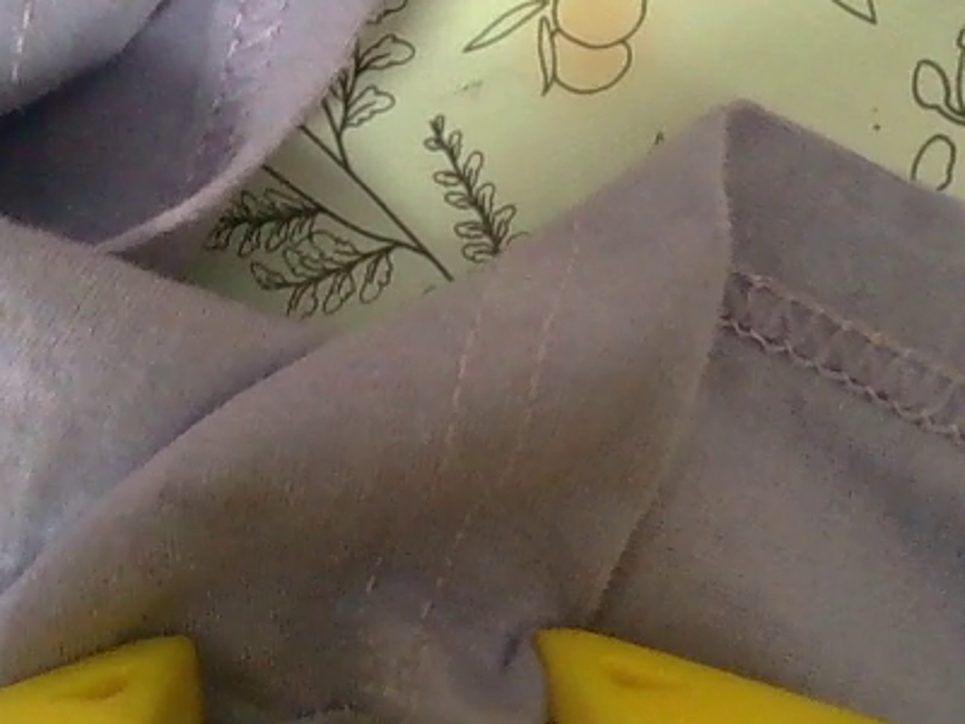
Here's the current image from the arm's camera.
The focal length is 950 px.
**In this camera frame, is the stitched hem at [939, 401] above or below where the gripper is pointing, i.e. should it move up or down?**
Up

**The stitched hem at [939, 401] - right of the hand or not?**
Yep

